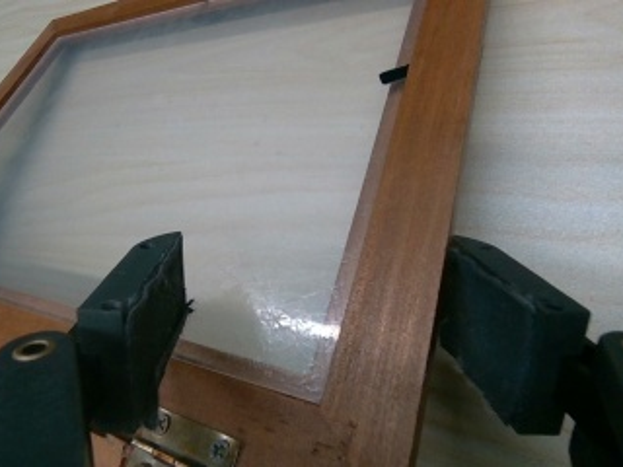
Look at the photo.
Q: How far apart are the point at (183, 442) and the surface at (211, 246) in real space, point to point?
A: 9.0 cm
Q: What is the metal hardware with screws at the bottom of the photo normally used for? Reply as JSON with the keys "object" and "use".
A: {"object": "hinge", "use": "joining two parts so that one can swing open and closed"}
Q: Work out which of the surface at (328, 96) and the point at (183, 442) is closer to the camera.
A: the point at (183, 442)
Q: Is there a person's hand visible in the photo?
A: No, there is no hand in view.
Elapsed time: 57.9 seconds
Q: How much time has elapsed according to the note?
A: 57.9 seconds
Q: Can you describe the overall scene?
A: A brown wooden frame with a clear panel lies over a pale surface with a faint wood grain. Dark gripper fingers reach in from the lower left and right, on either side of the frame's edge. Metal hardware is attached to the frame near the bottom, and light glints off the clear panel.
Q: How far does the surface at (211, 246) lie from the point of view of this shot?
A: 16.3 cm
